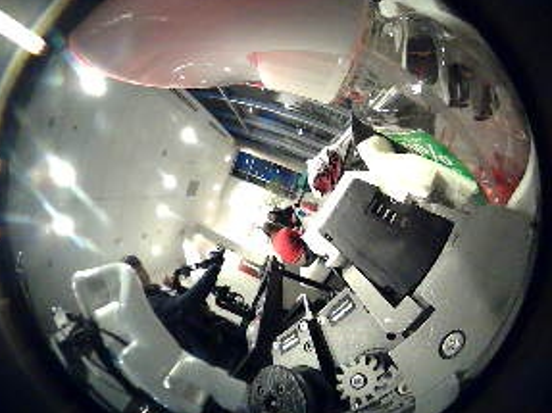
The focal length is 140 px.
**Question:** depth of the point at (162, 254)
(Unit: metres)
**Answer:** 3.953

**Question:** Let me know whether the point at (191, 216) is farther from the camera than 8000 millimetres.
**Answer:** No

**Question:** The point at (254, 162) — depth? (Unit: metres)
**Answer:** 6.862

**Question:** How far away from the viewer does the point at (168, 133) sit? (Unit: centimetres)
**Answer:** 299.2

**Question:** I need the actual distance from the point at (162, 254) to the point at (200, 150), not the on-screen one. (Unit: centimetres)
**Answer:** 378.2

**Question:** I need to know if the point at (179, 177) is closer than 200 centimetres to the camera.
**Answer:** No

